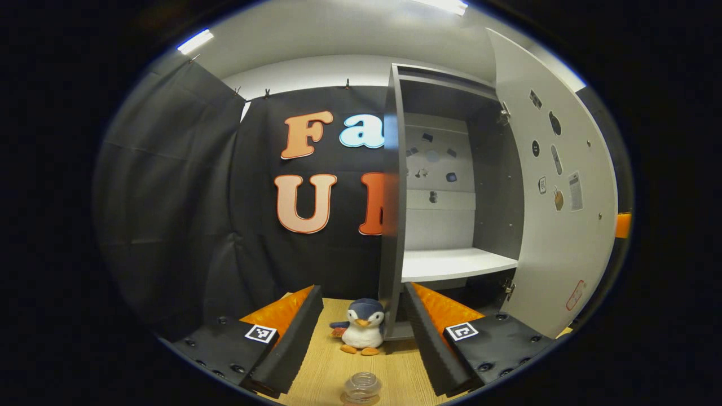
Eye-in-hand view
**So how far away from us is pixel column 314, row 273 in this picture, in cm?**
Looks like 78.4 centimetres.

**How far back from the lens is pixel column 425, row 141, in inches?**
25.5 inches or so.

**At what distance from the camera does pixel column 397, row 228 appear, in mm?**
It's about 341 millimetres away.

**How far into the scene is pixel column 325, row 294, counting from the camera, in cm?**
78.9 centimetres, roughly.

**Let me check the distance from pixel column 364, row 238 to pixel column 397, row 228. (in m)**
Close to 0.448 metres.

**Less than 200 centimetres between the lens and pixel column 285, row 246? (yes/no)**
Yes

